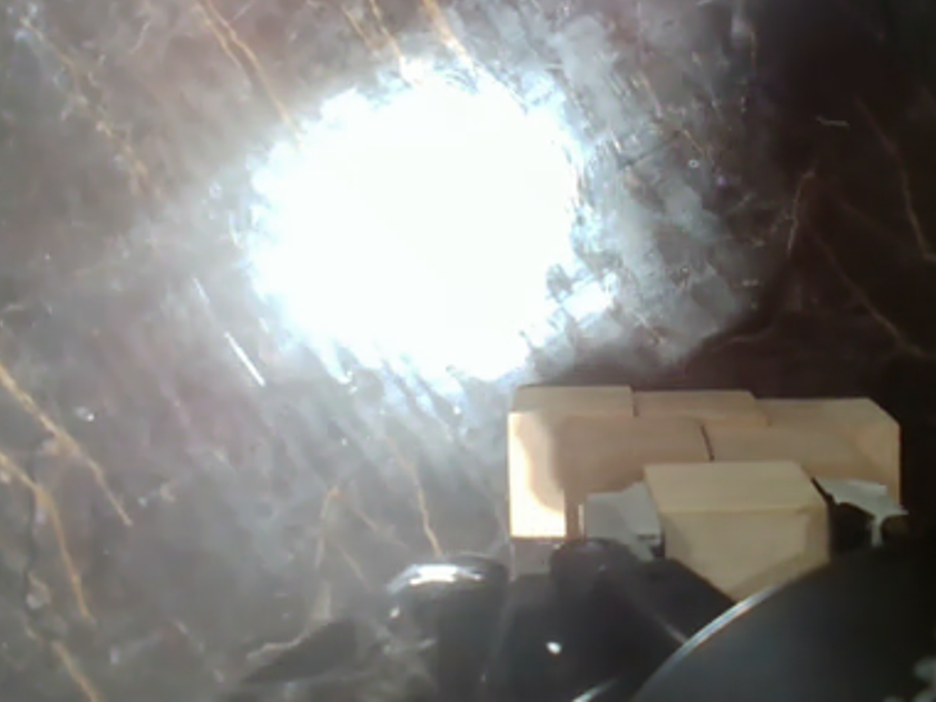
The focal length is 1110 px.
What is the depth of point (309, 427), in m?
0.292
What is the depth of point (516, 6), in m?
0.279
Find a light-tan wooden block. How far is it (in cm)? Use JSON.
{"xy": [725, 407], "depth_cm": 26.4}
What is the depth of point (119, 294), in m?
0.291
